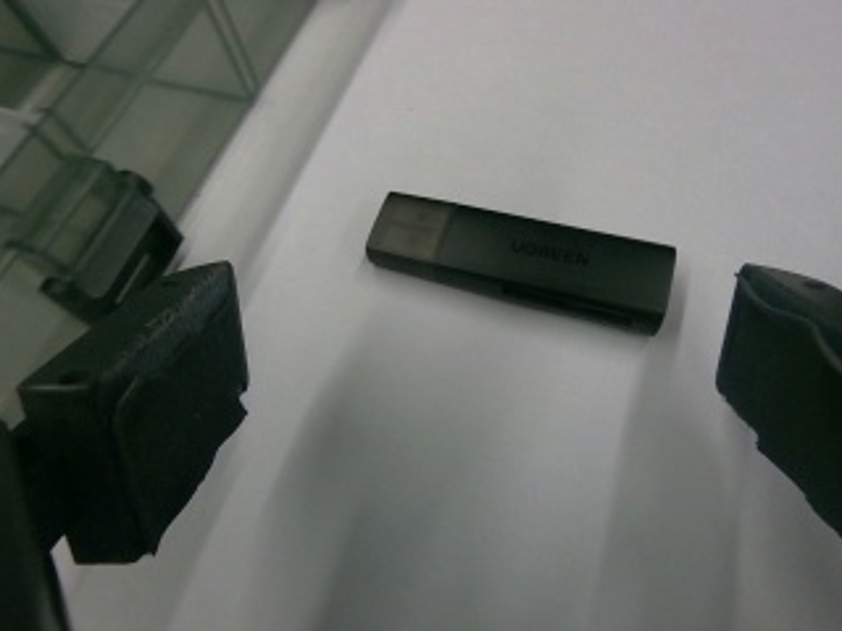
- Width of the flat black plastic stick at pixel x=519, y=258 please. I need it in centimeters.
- 1.7 centimeters
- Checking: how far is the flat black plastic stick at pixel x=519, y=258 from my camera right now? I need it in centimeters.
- 11.5 centimeters
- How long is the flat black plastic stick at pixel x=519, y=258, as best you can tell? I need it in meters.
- 0.062 meters
